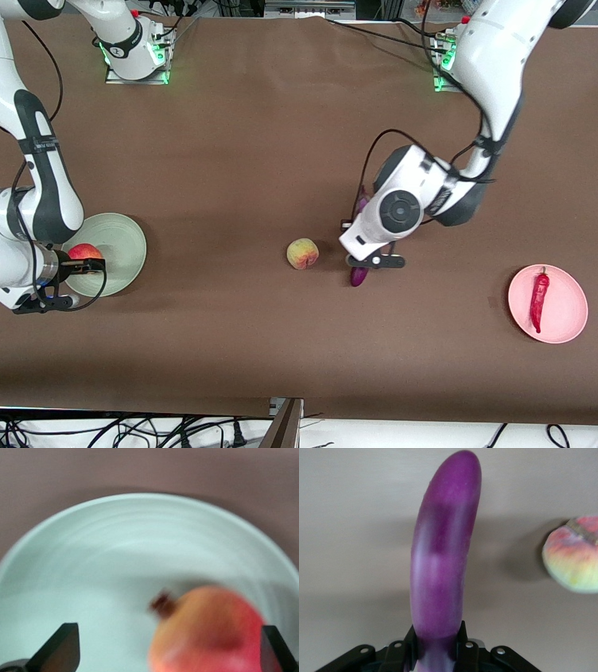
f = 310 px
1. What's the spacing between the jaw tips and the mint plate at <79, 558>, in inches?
around 3.5 in
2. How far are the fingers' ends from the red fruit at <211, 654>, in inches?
around 1.0 in
